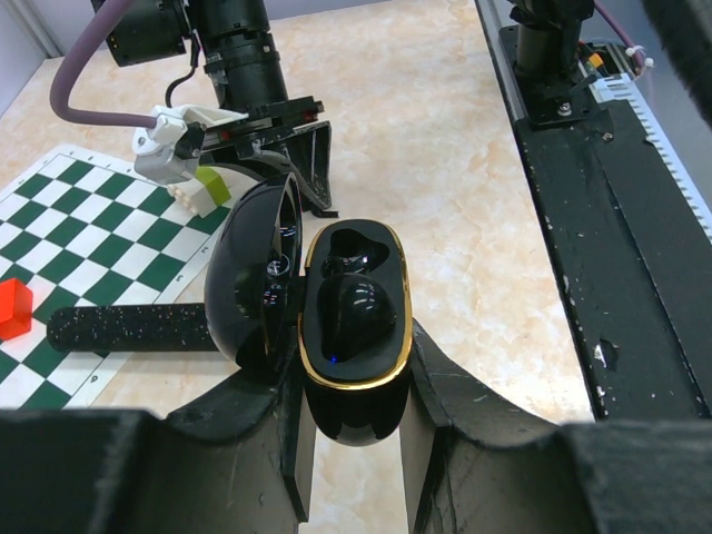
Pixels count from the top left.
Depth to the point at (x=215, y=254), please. 3.7 in
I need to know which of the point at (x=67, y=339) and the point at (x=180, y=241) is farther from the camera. The point at (x=180, y=241)
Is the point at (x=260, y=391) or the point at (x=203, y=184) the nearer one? The point at (x=260, y=391)
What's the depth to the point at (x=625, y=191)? 16.4 in
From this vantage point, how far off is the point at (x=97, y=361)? 16.1 in
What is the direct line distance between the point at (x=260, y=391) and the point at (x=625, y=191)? 16.7 in
